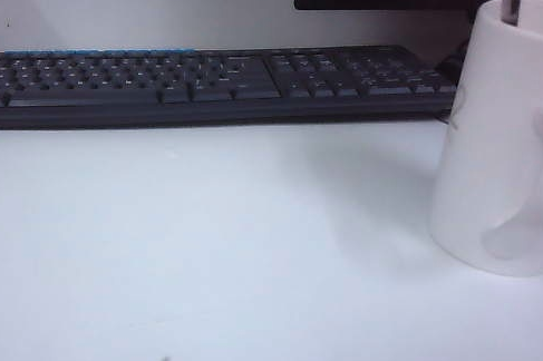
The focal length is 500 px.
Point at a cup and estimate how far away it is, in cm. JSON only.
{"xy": [503, 140], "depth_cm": 23.9}
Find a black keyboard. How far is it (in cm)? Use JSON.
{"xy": [178, 85], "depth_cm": 41.2}
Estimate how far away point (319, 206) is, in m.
0.314
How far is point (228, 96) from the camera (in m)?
0.395
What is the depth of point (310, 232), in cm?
29.3
